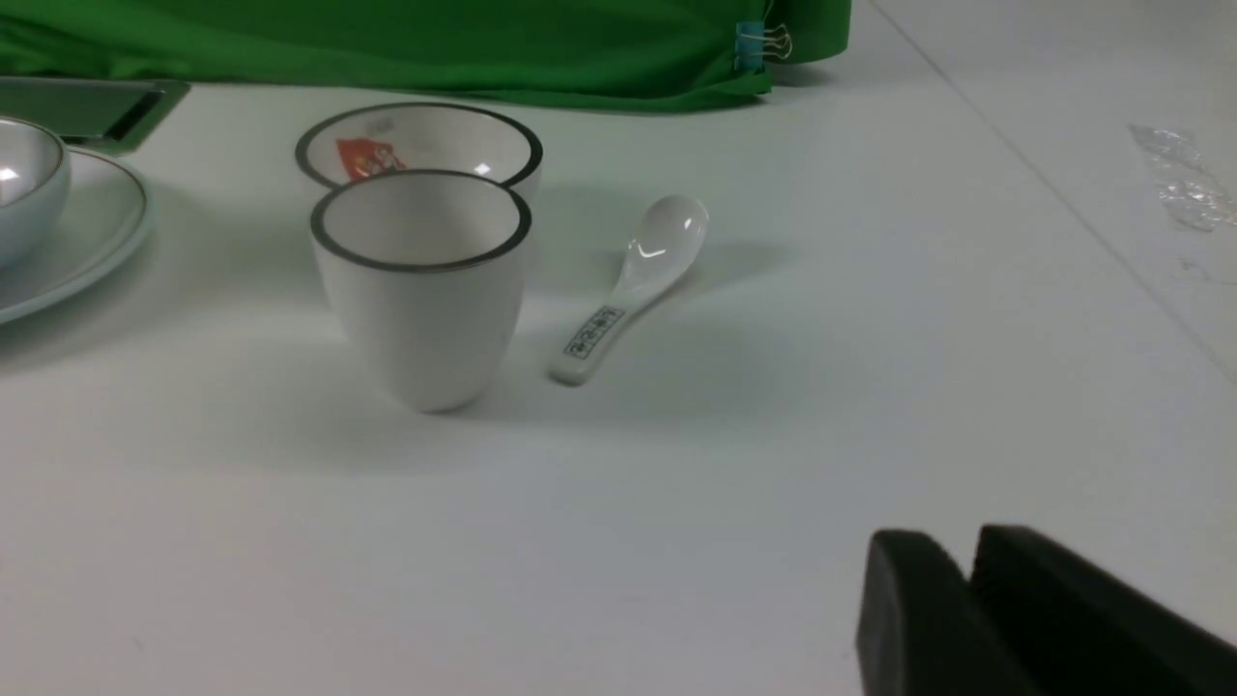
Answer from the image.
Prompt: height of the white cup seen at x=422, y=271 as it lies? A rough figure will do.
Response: 3 inches

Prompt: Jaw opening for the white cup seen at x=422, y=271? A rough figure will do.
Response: 3 inches

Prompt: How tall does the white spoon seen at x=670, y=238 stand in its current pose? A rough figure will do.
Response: 1 inch

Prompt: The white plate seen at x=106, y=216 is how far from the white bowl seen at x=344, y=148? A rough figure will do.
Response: 5 inches

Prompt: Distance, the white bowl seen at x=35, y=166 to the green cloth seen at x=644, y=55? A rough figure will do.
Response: 15 inches

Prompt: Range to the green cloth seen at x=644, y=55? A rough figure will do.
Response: 24 inches

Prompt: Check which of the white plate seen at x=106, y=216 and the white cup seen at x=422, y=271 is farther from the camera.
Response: the white plate

